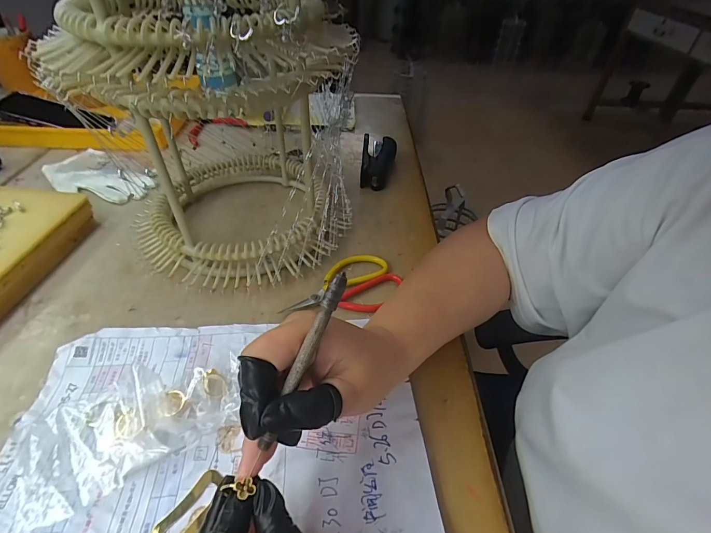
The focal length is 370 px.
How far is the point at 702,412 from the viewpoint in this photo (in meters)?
0.19

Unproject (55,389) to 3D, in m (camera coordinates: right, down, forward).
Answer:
(-0.241, 0.099, 0.295)

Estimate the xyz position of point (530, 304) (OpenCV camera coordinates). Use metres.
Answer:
(0.162, 0.035, 0.340)

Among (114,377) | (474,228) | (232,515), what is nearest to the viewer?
(232,515)

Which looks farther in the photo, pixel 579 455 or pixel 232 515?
pixel 579 455

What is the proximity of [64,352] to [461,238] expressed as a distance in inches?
14.41

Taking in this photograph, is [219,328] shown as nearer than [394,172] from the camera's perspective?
Yes

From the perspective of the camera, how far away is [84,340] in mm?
317

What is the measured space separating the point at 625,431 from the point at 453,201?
0.90m

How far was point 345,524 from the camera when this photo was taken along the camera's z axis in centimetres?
23.1

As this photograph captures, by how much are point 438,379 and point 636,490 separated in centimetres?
14.1

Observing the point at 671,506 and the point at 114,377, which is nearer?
the point at 671,506

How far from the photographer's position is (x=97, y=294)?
0.37 m

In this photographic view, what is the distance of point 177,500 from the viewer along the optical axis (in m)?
0.24

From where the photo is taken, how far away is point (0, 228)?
0.38m

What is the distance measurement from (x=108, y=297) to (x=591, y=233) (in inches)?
17.19

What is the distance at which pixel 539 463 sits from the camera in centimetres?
26.3

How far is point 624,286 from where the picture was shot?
0.25 meters

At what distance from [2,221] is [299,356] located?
400mm

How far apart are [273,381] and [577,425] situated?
201 mm

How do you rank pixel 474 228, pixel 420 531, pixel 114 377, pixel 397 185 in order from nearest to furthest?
pixel 420 531 → pixel 114 377 → pixel 474 228 → pixel 397 185

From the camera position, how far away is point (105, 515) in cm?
23.3

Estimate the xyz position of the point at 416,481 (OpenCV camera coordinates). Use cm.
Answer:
(4.1, 14.5, 24.7)
